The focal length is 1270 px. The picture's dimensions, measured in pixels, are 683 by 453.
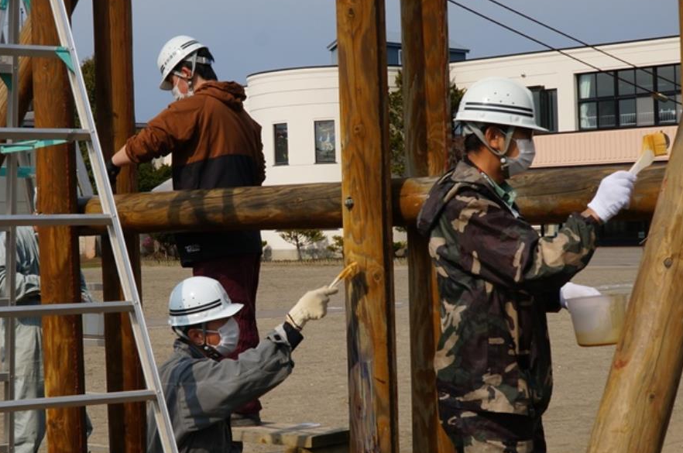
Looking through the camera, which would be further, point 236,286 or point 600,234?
point 236,286

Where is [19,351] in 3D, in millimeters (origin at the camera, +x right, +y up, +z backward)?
(-2128, -826, -8284)

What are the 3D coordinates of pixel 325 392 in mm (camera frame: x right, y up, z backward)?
(-157, -1634, -12537)

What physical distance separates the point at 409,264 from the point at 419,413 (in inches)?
28.2

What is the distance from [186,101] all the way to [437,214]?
2608mm

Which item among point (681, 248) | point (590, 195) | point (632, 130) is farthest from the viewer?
point (632, 130)

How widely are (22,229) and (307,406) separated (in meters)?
4.03

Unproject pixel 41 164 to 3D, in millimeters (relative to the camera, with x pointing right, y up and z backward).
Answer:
(-1697, 351, -7100)

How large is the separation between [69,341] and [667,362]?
4.12 metres

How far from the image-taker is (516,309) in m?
4.57

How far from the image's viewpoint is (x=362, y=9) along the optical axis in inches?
224

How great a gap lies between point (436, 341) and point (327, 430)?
3.95 ft

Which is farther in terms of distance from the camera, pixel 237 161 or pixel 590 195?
pixel 237 161

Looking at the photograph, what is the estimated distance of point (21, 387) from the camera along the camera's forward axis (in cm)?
824

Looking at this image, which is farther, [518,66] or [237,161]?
[518,66]

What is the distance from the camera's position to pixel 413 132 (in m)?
6.04

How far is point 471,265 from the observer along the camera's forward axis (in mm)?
4567

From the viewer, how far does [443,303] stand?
15.5 feet

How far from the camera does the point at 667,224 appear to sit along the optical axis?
4.06m

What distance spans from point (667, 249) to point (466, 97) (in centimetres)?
119

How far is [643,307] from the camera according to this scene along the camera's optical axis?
401 centimetres

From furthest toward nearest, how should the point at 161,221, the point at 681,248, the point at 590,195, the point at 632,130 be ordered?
the point at 632,130 → the point at 161,221 → the point at 590,195 → the point at 681,248

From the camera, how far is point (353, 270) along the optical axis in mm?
5642
